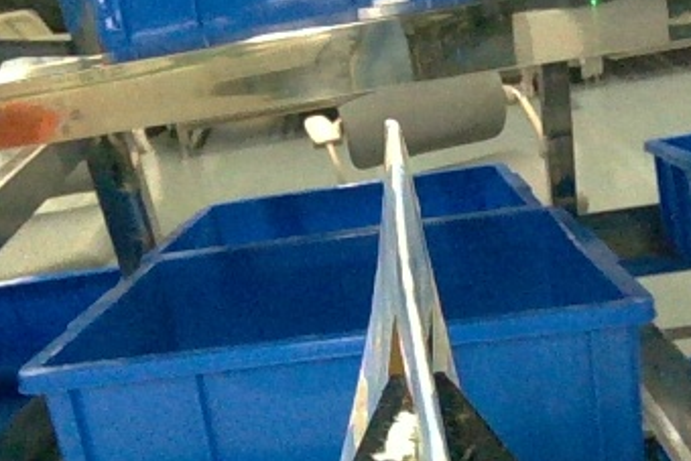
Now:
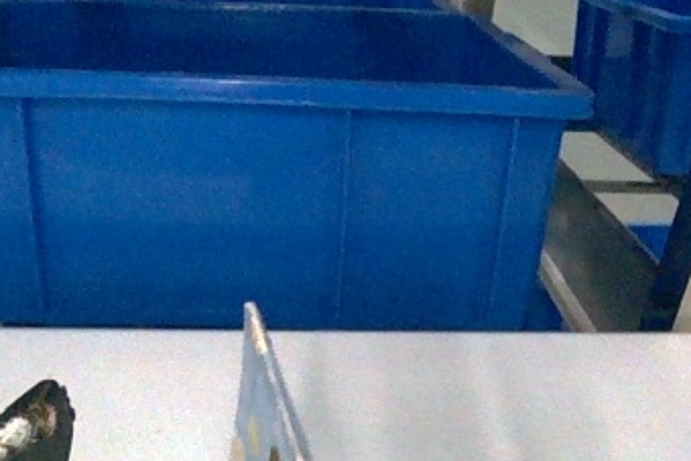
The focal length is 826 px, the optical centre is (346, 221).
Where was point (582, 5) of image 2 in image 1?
[658, 161]
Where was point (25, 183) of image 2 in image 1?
[204, 438]
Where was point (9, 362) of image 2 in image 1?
out of view
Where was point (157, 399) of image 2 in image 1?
out of view
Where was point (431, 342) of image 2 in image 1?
out of view
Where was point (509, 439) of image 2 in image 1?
out of view
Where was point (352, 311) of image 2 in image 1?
out of view
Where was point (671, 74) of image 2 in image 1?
out of view
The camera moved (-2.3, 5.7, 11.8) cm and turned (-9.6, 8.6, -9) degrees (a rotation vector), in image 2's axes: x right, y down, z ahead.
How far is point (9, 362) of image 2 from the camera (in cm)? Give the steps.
In image 1: out of view, so can't triangulate
Depth ≈ 43.9 cm
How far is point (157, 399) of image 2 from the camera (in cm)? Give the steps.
In image 1: out of view, so can't triangulate
Depth ≈ 42.5 cm
